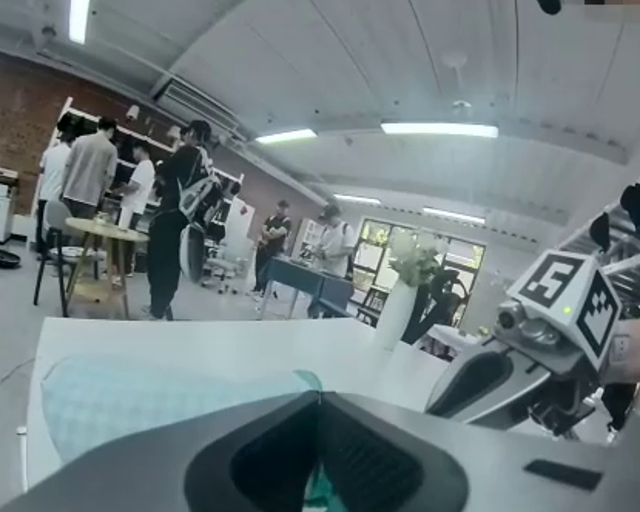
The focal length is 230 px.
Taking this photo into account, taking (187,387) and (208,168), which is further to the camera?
(208,168)

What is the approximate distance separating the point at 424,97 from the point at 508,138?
3.170 feet

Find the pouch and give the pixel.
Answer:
(324, 503)

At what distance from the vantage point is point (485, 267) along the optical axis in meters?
4.63

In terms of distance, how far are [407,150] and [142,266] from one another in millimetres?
4295

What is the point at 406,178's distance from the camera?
167.80 inches

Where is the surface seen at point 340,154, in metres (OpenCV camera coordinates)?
(0.373, -1.895, 4.228)

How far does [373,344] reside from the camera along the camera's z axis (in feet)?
1.88

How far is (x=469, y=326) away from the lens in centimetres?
458.4

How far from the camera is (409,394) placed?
0.35 meters

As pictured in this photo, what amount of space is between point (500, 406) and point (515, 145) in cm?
331.6

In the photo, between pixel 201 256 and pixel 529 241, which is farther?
pixel 529 241

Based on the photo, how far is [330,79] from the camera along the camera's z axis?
2.38m

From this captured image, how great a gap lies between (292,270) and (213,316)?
1005mm

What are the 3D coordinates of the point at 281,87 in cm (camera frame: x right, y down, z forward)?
(-49.1, -222.4, 272.6)

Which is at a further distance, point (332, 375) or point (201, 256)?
point (201, 256)

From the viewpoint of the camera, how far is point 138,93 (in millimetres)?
2811

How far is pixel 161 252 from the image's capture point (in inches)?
61.53
